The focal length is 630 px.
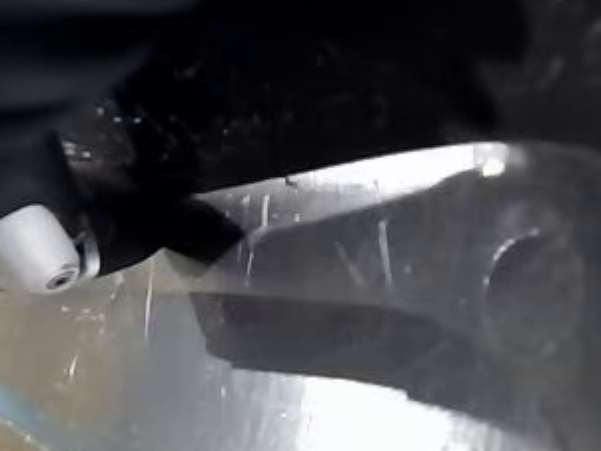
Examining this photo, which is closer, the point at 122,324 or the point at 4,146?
the point at 4,146

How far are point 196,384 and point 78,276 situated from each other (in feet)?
0.110

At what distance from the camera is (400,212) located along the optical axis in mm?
115

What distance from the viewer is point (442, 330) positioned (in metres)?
0.106

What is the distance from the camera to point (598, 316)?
0.093 metres

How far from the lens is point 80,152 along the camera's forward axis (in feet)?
0.471

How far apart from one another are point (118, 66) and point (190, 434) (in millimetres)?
84

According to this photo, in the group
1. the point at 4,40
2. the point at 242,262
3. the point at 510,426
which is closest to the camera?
the point at 4,40

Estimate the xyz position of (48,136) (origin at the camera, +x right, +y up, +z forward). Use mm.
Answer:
(-39, 14, 97)

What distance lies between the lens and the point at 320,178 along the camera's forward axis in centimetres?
14.1

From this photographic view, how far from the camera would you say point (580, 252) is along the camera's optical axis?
0.098 metres

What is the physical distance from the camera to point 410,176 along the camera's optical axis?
116mm

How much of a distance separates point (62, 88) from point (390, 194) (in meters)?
0.063

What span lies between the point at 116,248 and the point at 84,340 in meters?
0.039

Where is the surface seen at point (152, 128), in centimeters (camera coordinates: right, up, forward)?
(-3.4, 2.2, 14.4)

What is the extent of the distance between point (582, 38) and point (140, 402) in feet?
0.378

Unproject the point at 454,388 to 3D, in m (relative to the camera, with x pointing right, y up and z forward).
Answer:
(0.024, -0.026, 0.100)

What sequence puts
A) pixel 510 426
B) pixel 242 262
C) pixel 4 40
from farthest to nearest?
pixel 242 262 → pixel 510 426 → pixel 4 40

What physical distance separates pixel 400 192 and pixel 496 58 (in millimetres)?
28

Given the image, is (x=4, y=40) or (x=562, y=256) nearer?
(x=4, y=40)

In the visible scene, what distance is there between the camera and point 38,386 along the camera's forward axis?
0.166m

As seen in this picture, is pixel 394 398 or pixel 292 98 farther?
pixel 292 98

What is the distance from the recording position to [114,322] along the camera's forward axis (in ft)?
0.507
